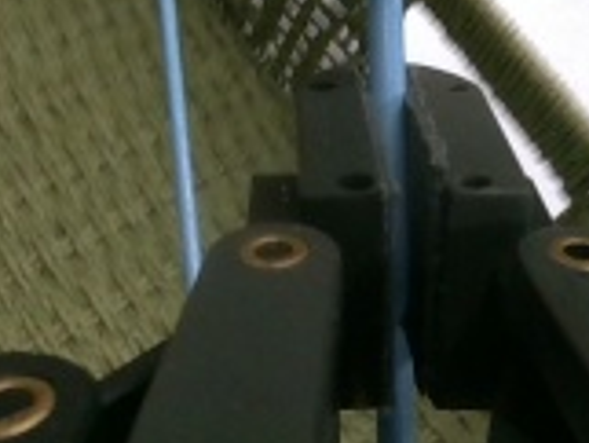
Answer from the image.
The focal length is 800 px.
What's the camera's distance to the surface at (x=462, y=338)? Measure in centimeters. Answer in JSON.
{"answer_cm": 8.8}
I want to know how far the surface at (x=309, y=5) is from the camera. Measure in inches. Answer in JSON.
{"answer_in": 11.2}
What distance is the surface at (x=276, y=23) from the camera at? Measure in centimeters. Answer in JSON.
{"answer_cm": 30.4}
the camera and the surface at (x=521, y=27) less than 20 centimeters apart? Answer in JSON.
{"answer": false}
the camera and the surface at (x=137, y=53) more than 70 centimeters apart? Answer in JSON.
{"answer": false}
